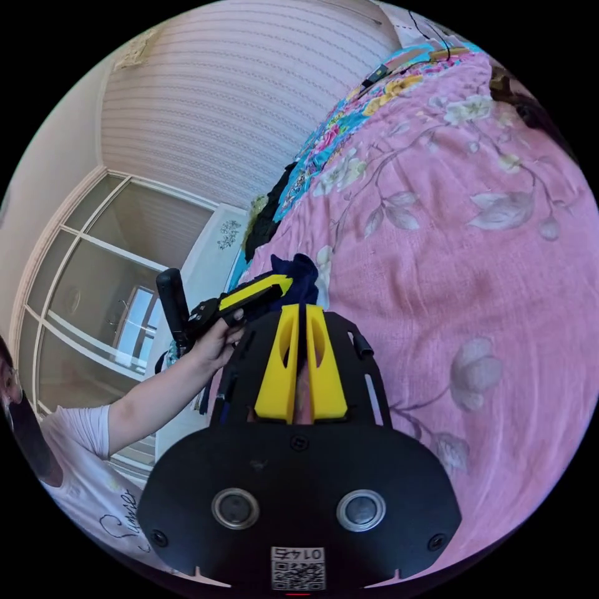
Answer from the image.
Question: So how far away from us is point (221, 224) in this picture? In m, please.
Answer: ~1.659 meters.

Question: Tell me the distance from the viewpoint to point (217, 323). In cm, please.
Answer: ~22.2 centimeters.

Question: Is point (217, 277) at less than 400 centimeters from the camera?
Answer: Yep.

